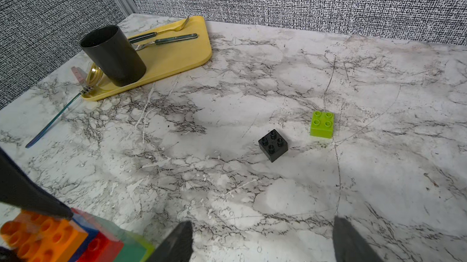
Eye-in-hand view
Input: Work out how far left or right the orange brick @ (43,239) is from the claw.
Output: 148 mm to the left
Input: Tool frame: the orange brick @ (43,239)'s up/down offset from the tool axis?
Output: 42 mm down
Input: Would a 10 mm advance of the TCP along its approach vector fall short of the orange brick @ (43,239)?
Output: yes
